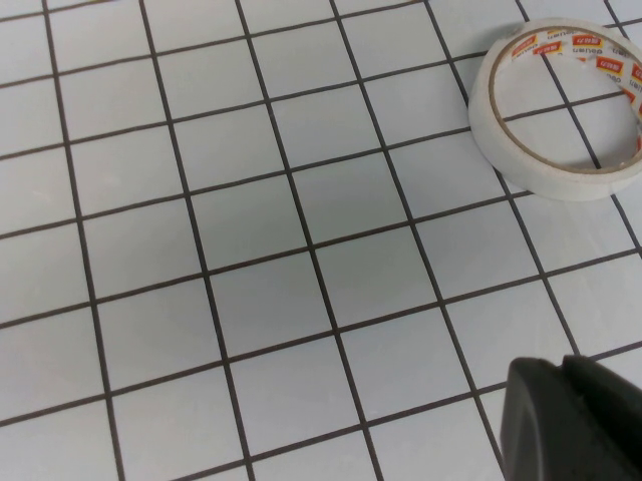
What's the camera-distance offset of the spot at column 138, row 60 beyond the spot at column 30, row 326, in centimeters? Around 5.8 centimeters
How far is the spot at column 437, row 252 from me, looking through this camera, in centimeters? Around 29.4 centimeters
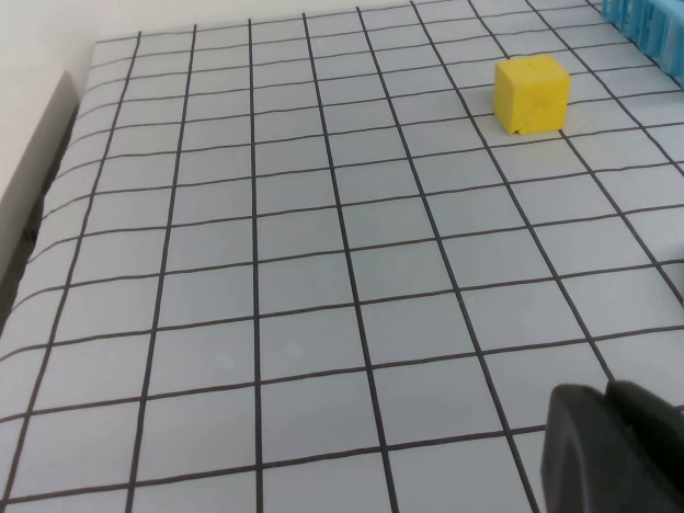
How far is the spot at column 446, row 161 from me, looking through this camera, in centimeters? Around 43.3 centimeters
